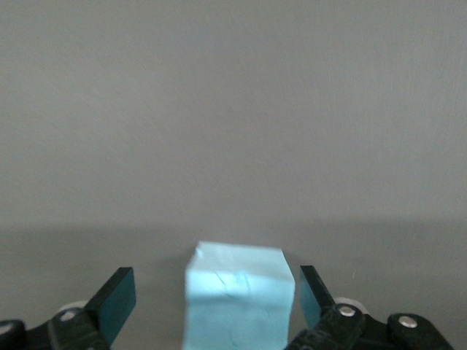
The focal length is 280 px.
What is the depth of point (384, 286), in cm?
21.0
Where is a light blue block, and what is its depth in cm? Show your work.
Pixel: (238, 286)
Edge pixels: (185, 295), (293, 299)
Span in pixels = √((293 − 185)² + (299 − 295)²) = 108 px
Real span ≈ 6.5 cm
Depth = focal length × real span ÷ span in pixels = 280 × 6.5 ÷ 108 = 16.9 cm
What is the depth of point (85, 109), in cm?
20.9
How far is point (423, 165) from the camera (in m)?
0.204
